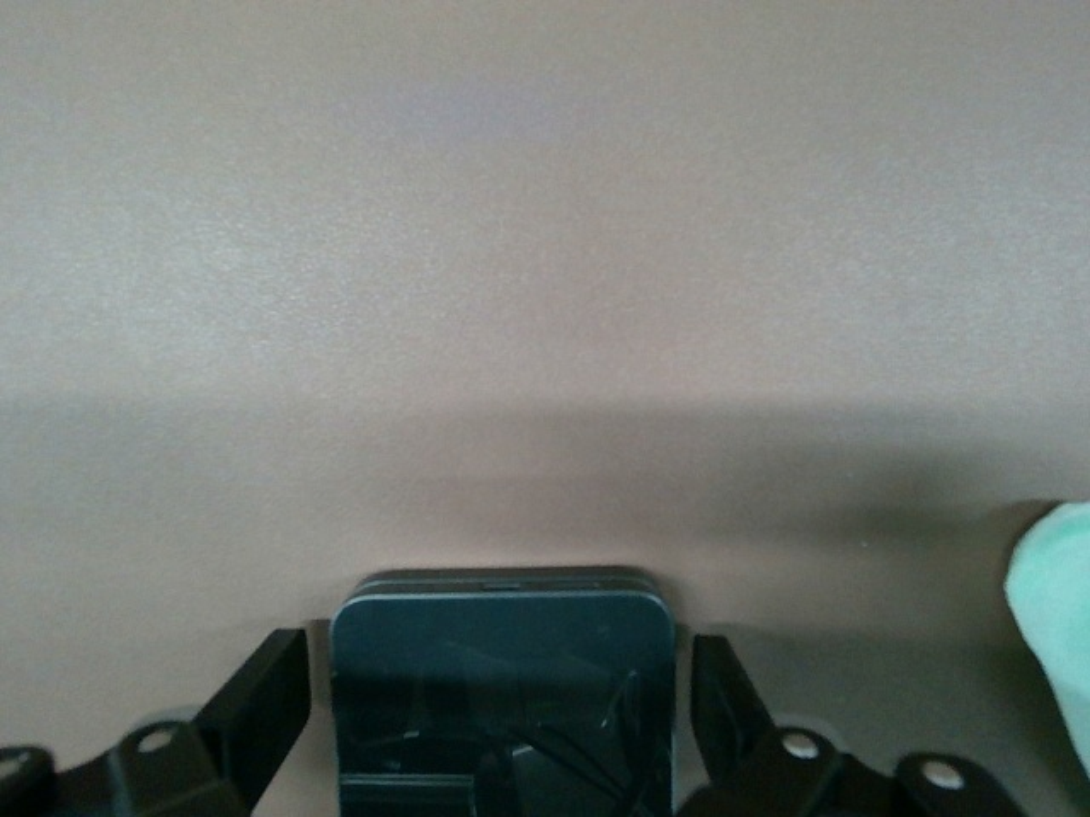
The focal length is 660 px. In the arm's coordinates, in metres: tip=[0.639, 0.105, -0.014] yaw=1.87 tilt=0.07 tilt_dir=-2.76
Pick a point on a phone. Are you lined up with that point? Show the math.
Phone: at (501, 693)
Spot straight below the gripper: (505, 650)
Offset right in the image ≈ 0.000 m
Offset up in the image ≈ 0.000 m
Image right, in the arm's axes = (cos(yaw), sin(yaw)) = (cos(1.87), sin(1.87)) = (-0.295, 0.956)
Image up, in the arm's axes = (-sin(yaw), cos(yaw)) = (-0.956, -0.295)
Move = offset right · image right + offset up · image up = 0.000 · (-0.295, 0.956) + 0.000 · (-0.956, -0.295) = (0.000, 0.000) m
Target = tip + move = (0.639, 0.105) + (0.000, 0.000) = (0.639, 0.105) m
Length of the move = √(0.000² + 0.000²) = 0.000 m
Lined up (within 0.02 m)? 0.000 < 0.02, so yes
